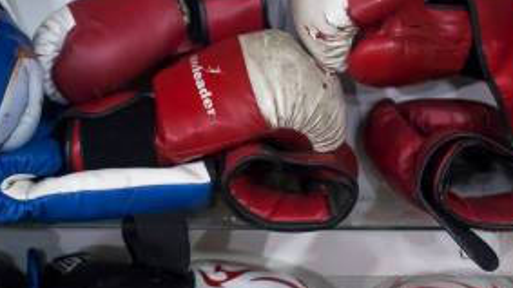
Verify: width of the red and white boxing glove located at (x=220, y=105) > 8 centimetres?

Yes

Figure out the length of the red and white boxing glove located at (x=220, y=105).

Roughly 355 millimetres

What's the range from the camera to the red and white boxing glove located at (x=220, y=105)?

Roughly 1568 millimetres

